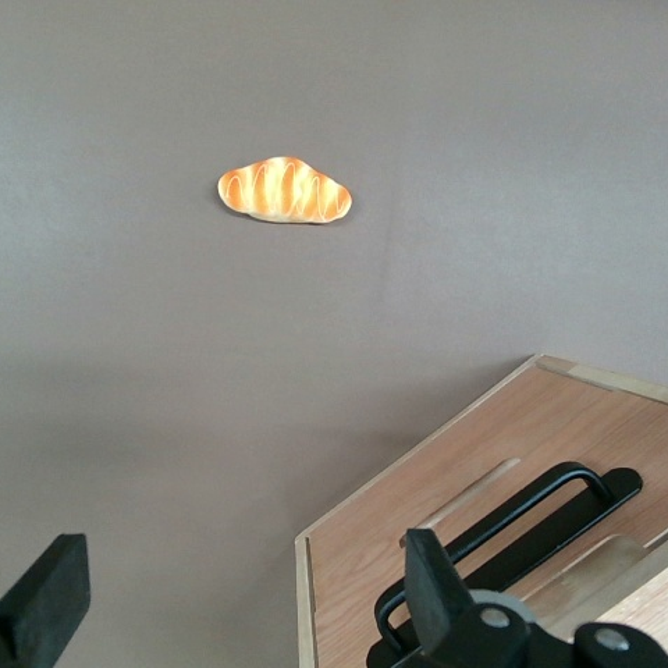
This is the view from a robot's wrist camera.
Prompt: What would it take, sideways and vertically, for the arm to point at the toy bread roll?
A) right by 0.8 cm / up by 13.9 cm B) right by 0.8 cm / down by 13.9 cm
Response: A

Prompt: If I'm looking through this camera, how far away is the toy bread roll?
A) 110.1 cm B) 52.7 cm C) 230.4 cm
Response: B

